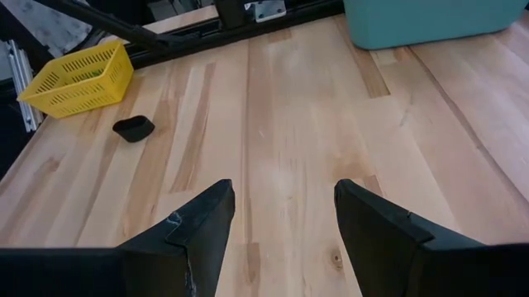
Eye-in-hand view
Query: left/right + up/down from the gripper axis to the yellow basket at x=79, y=83
In inches, please.
Result: left by 11.1, then up by 0.2
Query: sideways and vertical correction to aim the gripper at the teal basket at x=390, y=23 in inches?
Result: right by 5.3, then up by 3.2
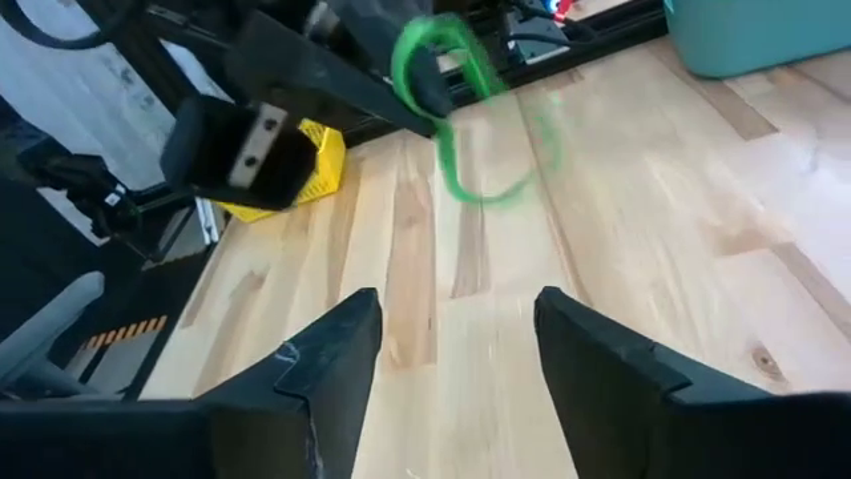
Query: left/right + up/down from the gripper axis to the teal basket at x=737, y=37
In inches, please.
Result: right by 9.3, then up by 3.3
